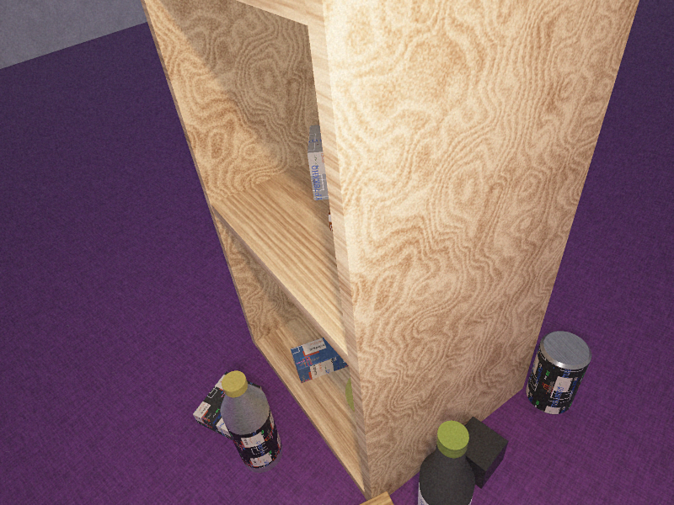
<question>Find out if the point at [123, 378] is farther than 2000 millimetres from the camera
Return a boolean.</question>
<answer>False</answer>
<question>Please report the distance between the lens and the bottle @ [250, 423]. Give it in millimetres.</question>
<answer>596 millimetres</answer>
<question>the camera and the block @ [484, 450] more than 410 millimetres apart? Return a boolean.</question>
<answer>True</answer>
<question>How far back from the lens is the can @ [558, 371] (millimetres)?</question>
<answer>639 millimetres</answer>
